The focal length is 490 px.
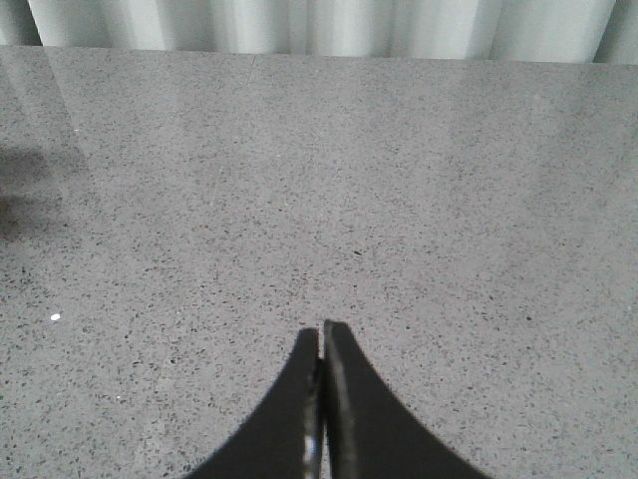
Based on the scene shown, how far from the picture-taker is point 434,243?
0.383m

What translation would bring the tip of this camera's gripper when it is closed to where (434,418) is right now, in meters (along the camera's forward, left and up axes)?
(0.162, -0.064, -0.075)

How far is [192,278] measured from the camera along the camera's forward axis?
35.1cm

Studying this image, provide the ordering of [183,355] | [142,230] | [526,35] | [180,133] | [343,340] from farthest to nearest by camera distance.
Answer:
[526,35], [180,133], [142,230], [183,355], [343,340]

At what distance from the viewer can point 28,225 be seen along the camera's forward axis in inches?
15.35

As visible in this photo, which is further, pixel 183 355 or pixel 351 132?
pixel 351 132

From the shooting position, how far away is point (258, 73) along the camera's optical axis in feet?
1.960

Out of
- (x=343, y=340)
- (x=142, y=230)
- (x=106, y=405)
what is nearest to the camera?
(x=343, y=340)

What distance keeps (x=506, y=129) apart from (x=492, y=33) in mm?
205

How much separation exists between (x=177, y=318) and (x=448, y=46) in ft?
1.652

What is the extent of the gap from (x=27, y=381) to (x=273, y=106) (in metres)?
0.355

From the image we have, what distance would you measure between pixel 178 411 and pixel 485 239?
25.5 cm

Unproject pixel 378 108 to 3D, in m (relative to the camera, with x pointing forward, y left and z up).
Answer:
(0.540, -0.069, 0.131)

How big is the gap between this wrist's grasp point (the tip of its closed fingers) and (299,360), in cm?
2.3

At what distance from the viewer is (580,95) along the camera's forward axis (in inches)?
22.47

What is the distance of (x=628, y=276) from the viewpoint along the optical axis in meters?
0.362

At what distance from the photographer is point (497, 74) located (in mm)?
606

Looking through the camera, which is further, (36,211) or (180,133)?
(180,133)

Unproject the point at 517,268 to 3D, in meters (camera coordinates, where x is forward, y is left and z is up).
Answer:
(0.366, -0.150, -0.030)

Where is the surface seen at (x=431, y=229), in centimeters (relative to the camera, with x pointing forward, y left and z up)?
(39.6, -9.3, -0.1)

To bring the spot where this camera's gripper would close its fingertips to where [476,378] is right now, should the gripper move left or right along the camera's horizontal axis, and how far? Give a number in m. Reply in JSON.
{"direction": "right", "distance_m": 0.093}

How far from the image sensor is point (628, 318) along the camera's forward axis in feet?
1.094

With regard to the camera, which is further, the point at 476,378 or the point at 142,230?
the point at 142,230

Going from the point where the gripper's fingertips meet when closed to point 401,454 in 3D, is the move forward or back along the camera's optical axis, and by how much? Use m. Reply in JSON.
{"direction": "back", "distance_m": 0.051}

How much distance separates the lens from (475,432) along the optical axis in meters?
0.274

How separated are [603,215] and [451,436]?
252 mm

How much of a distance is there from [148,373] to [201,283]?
7.4cm
